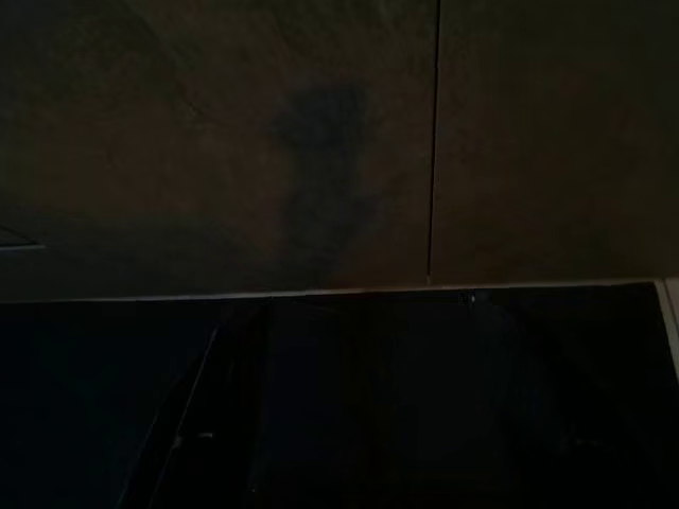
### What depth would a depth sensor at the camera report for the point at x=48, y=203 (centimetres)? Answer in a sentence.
As far as I can tell, the point at x=48, y=203 is 46.2 cm from the camera.

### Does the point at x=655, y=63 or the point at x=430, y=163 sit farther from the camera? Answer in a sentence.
For the point at x=655, y=63 versus the point at x=430, y=163, the deeper object is the point at x=430, y=163.

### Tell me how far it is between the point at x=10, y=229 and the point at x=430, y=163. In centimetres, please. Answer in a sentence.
distance from the point at x=10, y=229 to the point at x=430, y=163 is roughly 51.2 cm

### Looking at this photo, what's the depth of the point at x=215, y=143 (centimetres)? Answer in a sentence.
From the lens, the point at x=215, y=143 is about 36.4 cm away.

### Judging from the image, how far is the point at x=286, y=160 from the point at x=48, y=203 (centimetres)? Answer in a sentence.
The actual distance between the point at x=286, y=160 and the point at x=48, y=203 is close to 28.2 cm.

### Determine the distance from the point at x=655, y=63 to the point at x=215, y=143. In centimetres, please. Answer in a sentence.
The distance separating the point at x=655, y=63 and the point at x=215, y=143 is roughly 32.4 cm.

